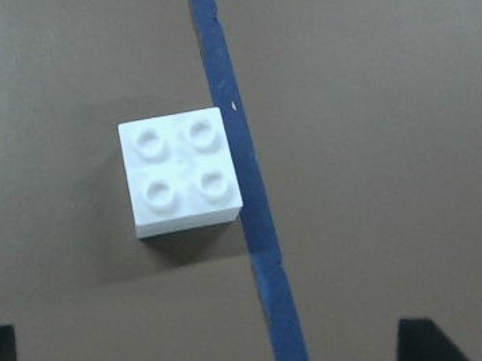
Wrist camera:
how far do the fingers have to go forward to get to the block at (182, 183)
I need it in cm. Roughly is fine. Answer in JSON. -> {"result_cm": 3}
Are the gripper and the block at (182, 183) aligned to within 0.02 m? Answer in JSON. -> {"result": false}
